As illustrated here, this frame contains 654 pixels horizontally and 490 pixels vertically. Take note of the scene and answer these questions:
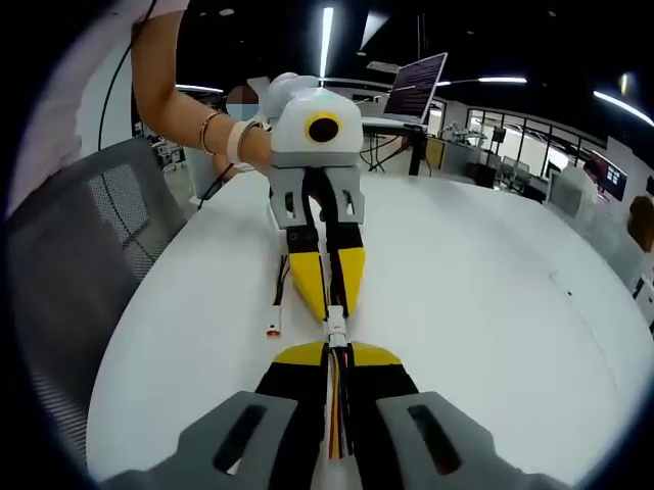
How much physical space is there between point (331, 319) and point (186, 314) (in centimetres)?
13.2

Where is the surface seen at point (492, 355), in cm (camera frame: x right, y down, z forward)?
(13.7, 9.3, 13.1)

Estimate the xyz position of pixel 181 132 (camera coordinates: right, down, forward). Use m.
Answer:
(-0.230, -0.176, 0.229)

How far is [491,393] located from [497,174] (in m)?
5.088

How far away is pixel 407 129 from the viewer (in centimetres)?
46.4

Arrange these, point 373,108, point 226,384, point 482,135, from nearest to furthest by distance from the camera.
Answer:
point 226,384 < point 482,135 < point 373,108

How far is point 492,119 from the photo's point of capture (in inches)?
147.16

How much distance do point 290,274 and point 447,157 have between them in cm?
455.0

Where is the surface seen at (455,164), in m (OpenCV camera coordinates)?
(2.508, -1.729, 3.688)

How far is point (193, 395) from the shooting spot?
0.098m

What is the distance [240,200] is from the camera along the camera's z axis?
1.200 feet

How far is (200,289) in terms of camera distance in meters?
0.182

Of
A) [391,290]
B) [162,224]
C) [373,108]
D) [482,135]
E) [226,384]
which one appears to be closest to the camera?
[226,384]

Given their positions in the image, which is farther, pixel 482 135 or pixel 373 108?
pixel 373 108

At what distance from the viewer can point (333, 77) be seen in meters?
4.342

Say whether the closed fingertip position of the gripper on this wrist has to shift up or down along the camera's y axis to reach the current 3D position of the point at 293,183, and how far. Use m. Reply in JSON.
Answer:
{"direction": "up", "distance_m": 0.110}

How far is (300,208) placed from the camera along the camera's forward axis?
0.544 ft

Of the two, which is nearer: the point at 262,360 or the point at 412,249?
the point at 262,360

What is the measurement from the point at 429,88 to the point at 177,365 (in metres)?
0.699

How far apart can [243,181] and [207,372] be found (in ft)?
1.469

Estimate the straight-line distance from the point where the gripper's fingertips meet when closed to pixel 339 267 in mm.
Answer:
49

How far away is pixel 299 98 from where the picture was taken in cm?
12.3

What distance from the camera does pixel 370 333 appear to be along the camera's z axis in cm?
15.9

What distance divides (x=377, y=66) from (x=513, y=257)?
551.4cm

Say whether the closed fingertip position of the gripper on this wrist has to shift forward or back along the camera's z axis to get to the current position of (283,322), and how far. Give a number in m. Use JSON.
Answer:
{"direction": "forward", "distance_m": 0.035}

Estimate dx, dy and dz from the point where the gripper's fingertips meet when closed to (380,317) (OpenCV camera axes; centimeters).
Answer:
(2.8, 0.3, 4.4)
